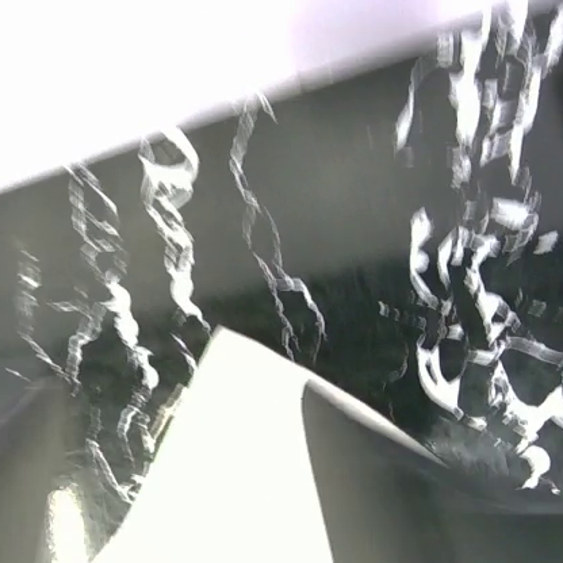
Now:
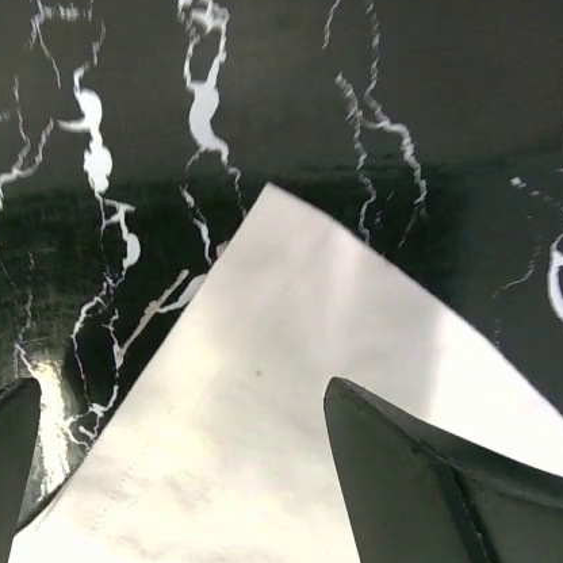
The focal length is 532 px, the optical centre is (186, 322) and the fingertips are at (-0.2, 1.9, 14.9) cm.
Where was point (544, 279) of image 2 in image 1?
[416, 373]
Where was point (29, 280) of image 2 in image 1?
[98, 401]
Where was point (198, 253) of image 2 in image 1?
[188, 374]
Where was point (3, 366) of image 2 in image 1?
[86, 455]
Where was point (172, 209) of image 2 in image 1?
[172, 350]
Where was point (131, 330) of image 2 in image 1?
[157, 427]
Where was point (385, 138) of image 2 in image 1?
[293, 295]
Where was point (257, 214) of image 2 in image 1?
[217, 346]
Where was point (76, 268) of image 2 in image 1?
[123, 391]
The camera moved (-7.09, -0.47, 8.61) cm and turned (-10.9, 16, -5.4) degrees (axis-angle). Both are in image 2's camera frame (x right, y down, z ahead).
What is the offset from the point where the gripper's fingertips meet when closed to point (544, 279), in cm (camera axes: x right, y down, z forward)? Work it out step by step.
Same point in image 1: (416, 373)
Lens distortion: small
Corrected for the turn = (416, 373) rotated by (10.9, -16, 5.4) degrees = (254, 284)
Parallax in x = 254 - 544 = -290 px
Pixels from centre = 254 - 186 = 68 px
Depth = (focal length · move right - pixels from centre · move ahead) / parallax = (532 · (-7.09) - 68 · 8.61) / (-290) = (-3771.88 - 585.48) / (-290) = -4357.36 / (-290) = 15.0 cm
Right of the camera = (x - centre x) · depth / focal length = (544 - 186) · 15.0 / 532 = 10.1 cm
Down from the camera = (y - centre y) · depth / focal length = (279 - 322) · 15.0 / 532 = -1.2 cm
Offset = (right, down, depth) - fingertips = (10.1, -1.2, 15.0) - (-0.2, 1.9, 14.9) = (10.3, -3.1, 0.1) cm
If I closed now, would that point be between the fingertips? no
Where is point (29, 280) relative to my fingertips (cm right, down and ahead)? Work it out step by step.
Same point in image 1: (98, 401)
Lens distortion: small
Corrected for the turn = (98, 401) rotated by (10.9, -16, 5.4) degrees = (-68, 284)
Parallax in x = -68 - 29 = -97 px
Pixels from centre = -68 - 186 = -254 px
Depth = (focal length · move right - pixels from centre · move ahead) / parallax = (532 · (-7.09) - (-254) · 8.61) / (-97) = (-3771.88 - (-2186.94)) / (-97) = -1584.94 / (-97) = 16.3 cm
Right of the camera = (x - centre x) · depth / focal length = (29 - 186) · 16.3 / 532 = -4.8 cm
Down from the camera = (y - centre y) · depth / focal length = (280 - 322) · 16.3 / 532 = -1.3 cm
Offset = (right, down, depth) - fingertips = (-4.8, -1.3, 16.3) - (-0.2, 1.9, 14.9) = (-4.6, -3.2, 1.4) cm
If I closed now, would that point be between the fingertips? no
